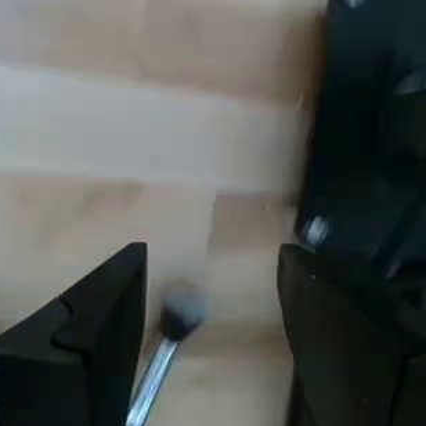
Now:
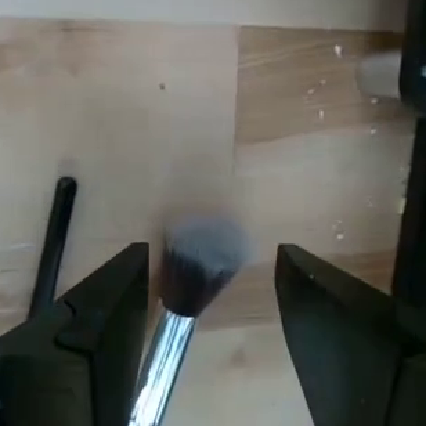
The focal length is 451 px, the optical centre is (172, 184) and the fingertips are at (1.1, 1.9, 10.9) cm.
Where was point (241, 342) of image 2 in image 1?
[202, 371]
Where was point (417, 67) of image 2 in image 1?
[300, 225]
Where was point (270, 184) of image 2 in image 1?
[226, 275]
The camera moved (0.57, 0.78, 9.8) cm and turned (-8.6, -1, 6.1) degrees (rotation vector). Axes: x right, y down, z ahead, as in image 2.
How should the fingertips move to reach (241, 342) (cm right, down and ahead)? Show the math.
In image 1: (202, 371)
Lens distortion: small
With the camera's turn undone = (202, 371) rotated by (8.6, 1, -6.1) degrees = (224, 292)
Disparity in y = 292 - 342 = -50 px
Pixels from centre = 292 - 184 = 108 px
Depth = (focal length * move down - pixels from centre * move ahead) / disparity = (451 * 0.78 - 108 * 9.8) / (-50) = (351.78 - 1058.4) / (-50) = -706.62 / (-50) = 14.1 cm
Right of the camera = (x - centre x) * depth / focal length = (241 - 172) * 14.1 / 451 = 2.2 cm
Down from the camera = (y - centre y) * depth / focal length = (342 - 184) * 14.1 / 451 = 4.9 cm
From the fingertips = (right, down, depth) - fingertips = (2.2, 4.9, 14.1) - (1.1, 1.9, 10.9) = (1.1, 3.0, 3.2) cm
Between the fingers? no
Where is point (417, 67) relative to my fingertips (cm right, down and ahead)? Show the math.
In image 1: (300, 225)
Lens distortion: small
With the camera's turn undone = (300, 225) rotated by (8.6, 1, -6.1) degrees = (309, 143)
Disparity in x = 309 - 417 = -108 px
Pixels from centre = 309 - 172 = 137 px
Depth = (focal length * move right - pixels from centre * move ahead) / disparity = (451 * 0.57 - 137 * 9.8) / (-108) = (257.07 - 1342.6) / (-108) = -1085.53 / (-108) = 10.1 cm
Right of the camera = (x - centre x) * depth / focal length = (417 - 172) * 10.1 / 451 = 5.5 cm
Down from the camera = (y - centre y) * depth / focal length = (67 - 184) * 10.1 / 451 = -2.6 cm
From the fingertips = (right, down, depth) - fingertips = (5.5, -2.6, 10.1) - (1.1, 1.9, 10.9) = (4.4, -4.5, -0.8) cm
Between the fingers? no
